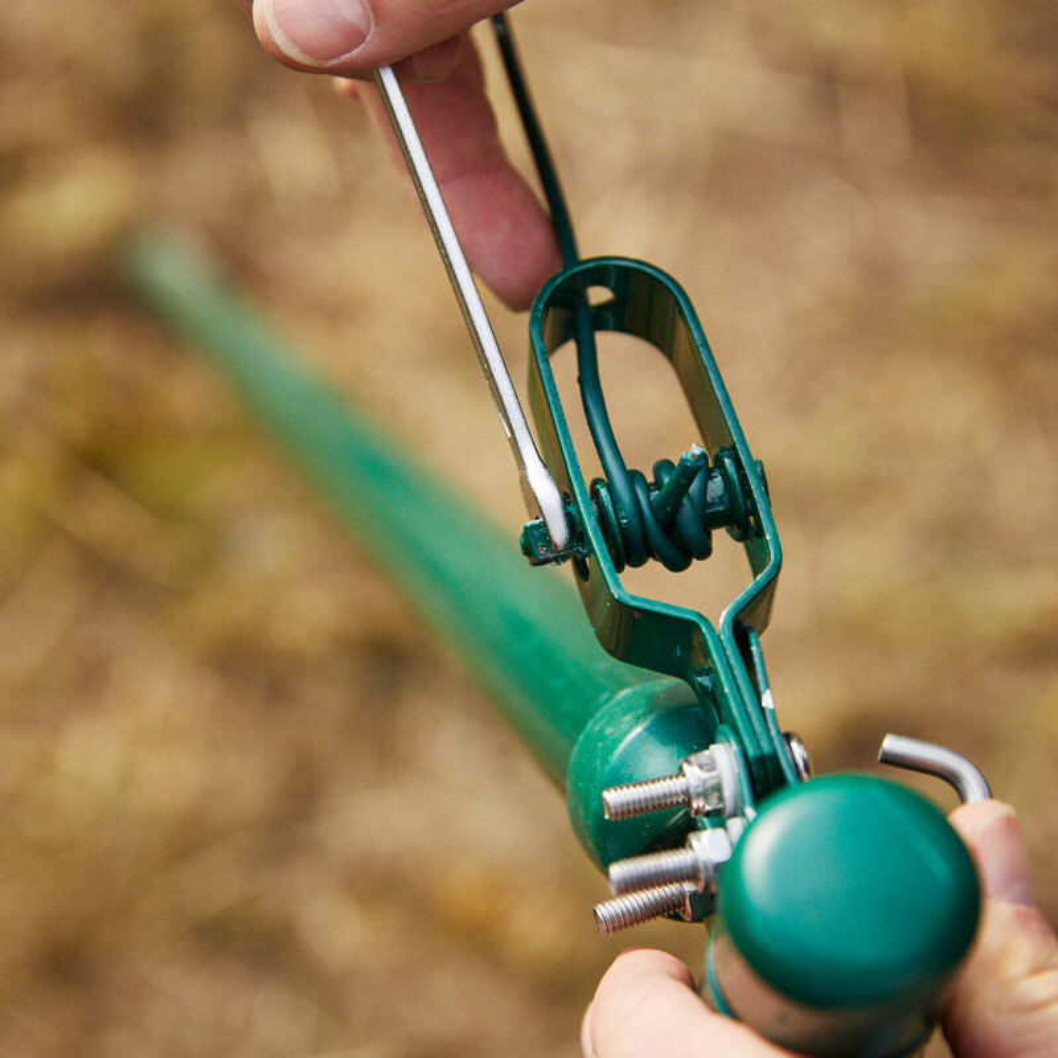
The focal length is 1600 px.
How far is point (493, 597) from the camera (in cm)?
36.5
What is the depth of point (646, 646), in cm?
28.9
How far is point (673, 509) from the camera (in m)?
0.293
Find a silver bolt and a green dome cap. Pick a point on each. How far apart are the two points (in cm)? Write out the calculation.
Silver bolt: at (683, 788), depth ≈ 26.1 cm
Green dome cap: at (852, 894), depth ≈ 22.0 cm
Offset in the image plane ≈ 2.1 cm
Depth offset = 26.1 - 22.0 = 4.1 cm
Straight-line distance = √(offset in the image plane² + depth offset²) = √(2.1² + 4.1²) = 4.6 cm
